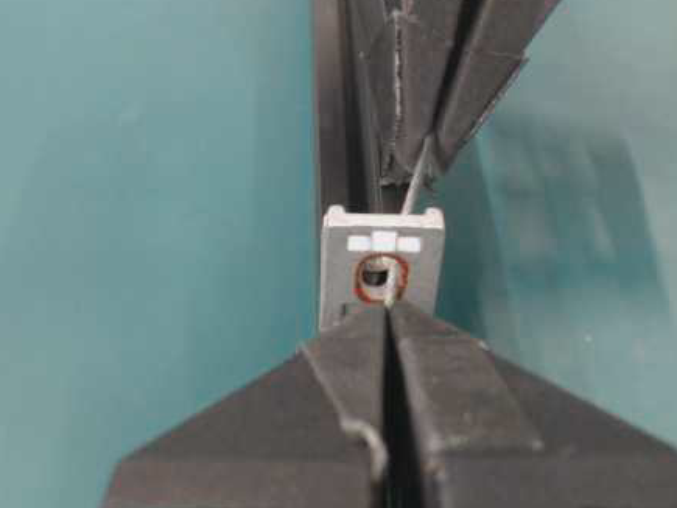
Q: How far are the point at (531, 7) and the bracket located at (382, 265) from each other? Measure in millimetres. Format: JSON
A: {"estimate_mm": 46}
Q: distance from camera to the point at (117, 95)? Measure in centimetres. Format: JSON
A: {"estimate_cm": 27.4}
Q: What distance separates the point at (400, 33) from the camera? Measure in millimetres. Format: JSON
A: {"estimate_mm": 160}
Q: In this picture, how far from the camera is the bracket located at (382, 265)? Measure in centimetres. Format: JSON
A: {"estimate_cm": 16.6}
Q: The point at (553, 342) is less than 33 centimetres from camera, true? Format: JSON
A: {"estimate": true}
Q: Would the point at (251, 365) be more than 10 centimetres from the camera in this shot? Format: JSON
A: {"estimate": true}
